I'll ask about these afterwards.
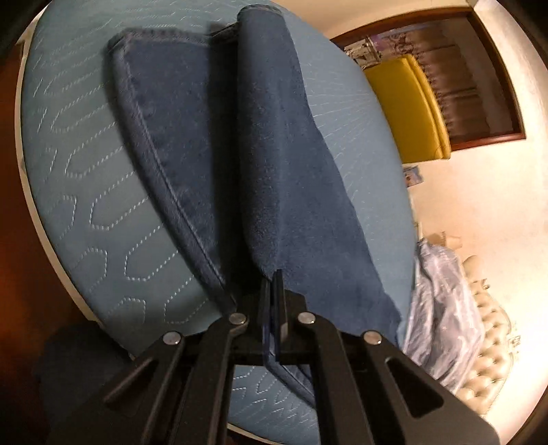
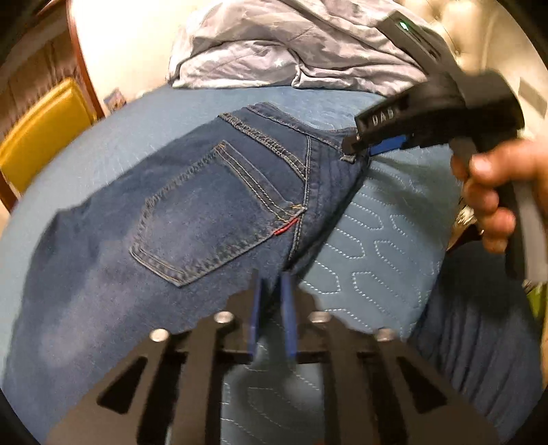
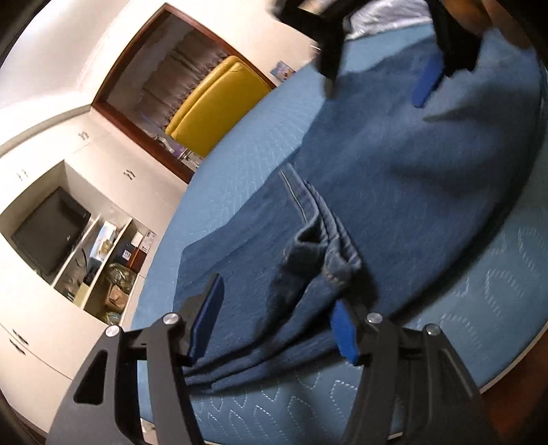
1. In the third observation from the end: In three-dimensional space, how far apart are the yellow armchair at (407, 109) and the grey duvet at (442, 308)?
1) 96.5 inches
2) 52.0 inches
2)
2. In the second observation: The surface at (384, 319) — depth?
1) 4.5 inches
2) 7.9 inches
1)
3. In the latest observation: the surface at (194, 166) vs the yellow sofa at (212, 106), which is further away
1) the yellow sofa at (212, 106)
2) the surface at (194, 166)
2)
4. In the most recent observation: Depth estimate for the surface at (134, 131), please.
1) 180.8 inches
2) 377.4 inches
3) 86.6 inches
3)
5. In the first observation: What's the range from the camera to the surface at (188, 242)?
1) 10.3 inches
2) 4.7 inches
2)
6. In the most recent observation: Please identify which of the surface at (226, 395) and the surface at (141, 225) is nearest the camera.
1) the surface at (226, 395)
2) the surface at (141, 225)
1)
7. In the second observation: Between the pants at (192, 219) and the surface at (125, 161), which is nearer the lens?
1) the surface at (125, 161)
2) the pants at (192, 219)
2)
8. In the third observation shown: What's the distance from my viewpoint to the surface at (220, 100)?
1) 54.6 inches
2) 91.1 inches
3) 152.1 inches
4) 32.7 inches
1)
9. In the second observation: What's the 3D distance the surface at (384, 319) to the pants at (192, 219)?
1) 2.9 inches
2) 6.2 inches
2)
